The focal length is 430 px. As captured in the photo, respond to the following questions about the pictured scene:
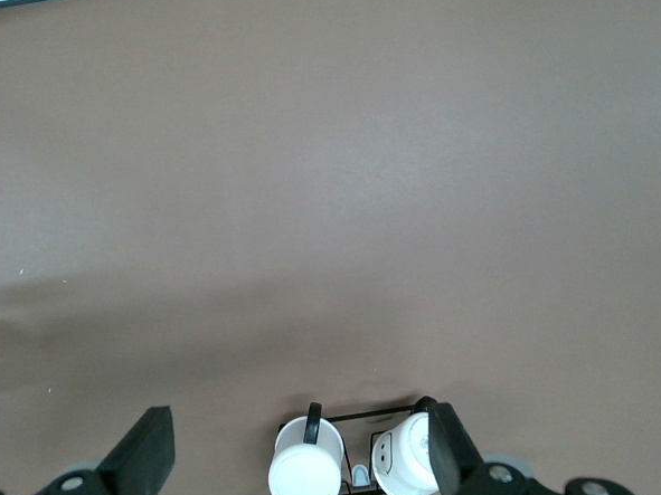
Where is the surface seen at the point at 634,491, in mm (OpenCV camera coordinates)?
(473, 380, 662)

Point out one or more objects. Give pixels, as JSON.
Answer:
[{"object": "mug rack", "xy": [350, 476]}]

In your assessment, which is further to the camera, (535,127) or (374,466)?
(535,127)

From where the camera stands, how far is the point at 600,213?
24.68 inches

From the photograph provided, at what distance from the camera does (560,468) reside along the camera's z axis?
2.161ft

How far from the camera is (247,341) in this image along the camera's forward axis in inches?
25.38

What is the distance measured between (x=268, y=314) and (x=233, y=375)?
110 millimetres

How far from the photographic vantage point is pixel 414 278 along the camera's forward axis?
0.64m

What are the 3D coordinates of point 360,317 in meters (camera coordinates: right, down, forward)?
(0.045, 0.105, 0.641)

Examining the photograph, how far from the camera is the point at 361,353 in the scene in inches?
25.40

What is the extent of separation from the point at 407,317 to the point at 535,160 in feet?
0.96

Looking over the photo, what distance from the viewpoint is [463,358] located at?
2.116ft

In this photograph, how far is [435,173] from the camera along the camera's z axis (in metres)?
0.62

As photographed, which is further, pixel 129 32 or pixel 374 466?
pixel 129 32

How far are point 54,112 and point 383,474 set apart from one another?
2.209 feet

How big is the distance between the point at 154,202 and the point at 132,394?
0.966 feet

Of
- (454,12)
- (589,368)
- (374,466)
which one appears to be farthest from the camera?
(589,368)

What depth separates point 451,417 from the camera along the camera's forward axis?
0.440 feet
